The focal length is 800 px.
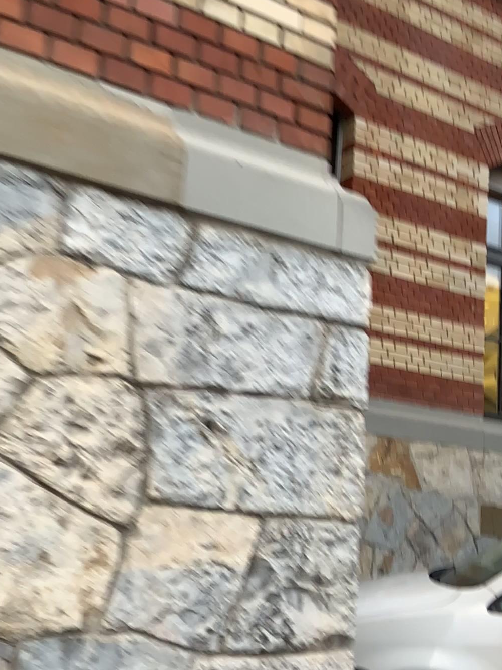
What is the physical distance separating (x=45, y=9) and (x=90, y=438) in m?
1.02

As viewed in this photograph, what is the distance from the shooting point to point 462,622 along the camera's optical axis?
10.8 ft

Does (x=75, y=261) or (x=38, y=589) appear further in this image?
(x=75, y=261)

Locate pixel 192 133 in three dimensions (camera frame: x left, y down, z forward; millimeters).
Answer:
(146, -498, 2014)

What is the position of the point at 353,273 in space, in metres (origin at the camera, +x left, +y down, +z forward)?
(-0.28, -0.17, 2.18)

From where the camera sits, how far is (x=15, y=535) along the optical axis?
160 cm

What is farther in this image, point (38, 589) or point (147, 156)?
point (147, 156)

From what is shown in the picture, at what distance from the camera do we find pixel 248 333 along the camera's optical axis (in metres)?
1.99

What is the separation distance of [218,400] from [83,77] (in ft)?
2.75

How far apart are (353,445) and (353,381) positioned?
0.56 feet

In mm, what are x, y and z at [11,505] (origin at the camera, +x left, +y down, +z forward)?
(489, 349, 1615)

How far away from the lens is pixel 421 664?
3.33 m

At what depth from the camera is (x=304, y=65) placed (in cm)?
237

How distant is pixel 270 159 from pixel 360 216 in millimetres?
296

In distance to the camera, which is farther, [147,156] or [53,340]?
[147,156]

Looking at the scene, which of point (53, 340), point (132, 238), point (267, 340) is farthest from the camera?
point (267, 340)

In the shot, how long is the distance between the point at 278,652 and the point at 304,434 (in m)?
0.53

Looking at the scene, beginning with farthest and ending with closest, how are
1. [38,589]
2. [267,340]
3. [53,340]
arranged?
[267,340]
[53,340]
[38,589]

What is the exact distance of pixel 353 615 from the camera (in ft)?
10.9

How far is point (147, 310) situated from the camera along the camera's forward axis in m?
1.85

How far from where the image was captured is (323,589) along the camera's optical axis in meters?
2.00

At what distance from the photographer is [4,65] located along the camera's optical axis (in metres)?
1.80

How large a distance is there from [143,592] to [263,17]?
5.21 feet
